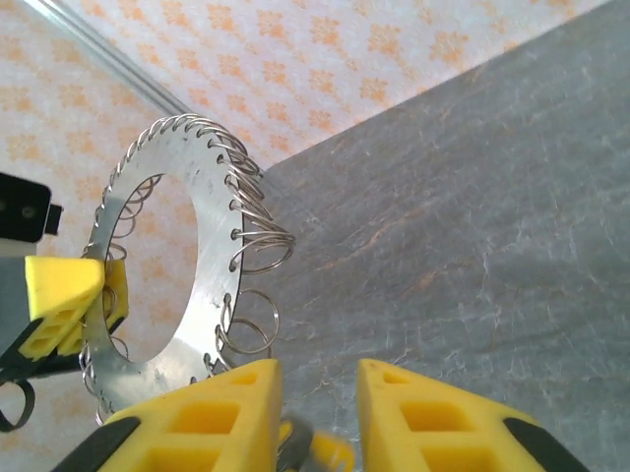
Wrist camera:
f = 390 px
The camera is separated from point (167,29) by 71.3 centimetres.
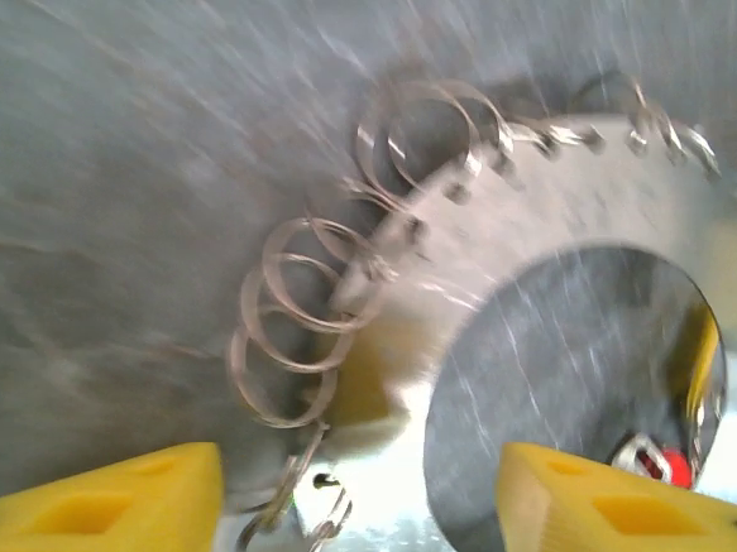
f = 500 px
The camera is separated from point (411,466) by 10.8 centimetres.
